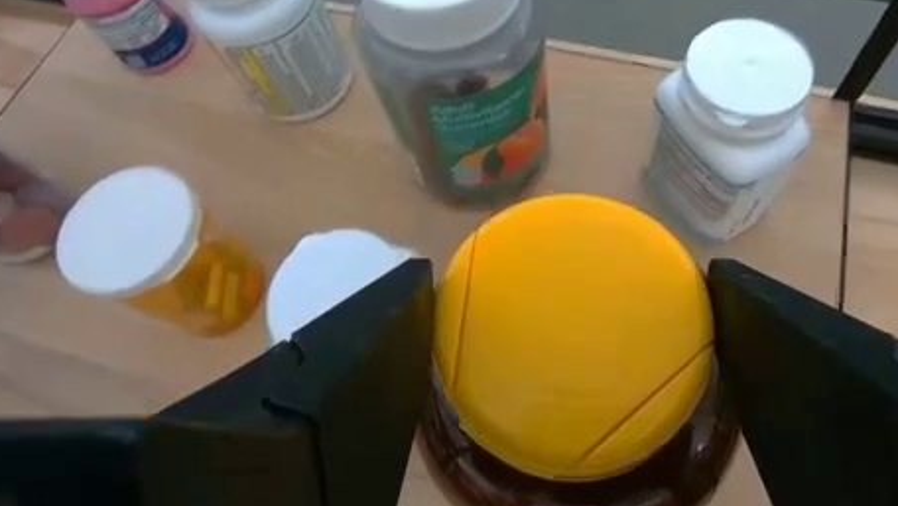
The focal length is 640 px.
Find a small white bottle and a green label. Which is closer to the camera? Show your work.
Small white bottle: pixel (733, 130), depth ≈ 19.8 cm
Green label: pixel (489, 126), depth ≈ 22.3 cm
Comparison: 19.8 < 22.3
Closer to the camera: small white bottle
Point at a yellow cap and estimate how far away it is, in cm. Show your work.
Pixel: (572, 314)
Edge pixels: (574, 195), (574, 479)
Apparent span = 479 - 195 = 284 px
Actual span ≈ 4.2 cm
Distance from the camera = focal length · actual span / apparent span = 640 · 4.2 / 284 = 9.5 cm
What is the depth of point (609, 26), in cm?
147.1
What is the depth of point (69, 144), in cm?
31.3
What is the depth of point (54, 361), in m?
0.306
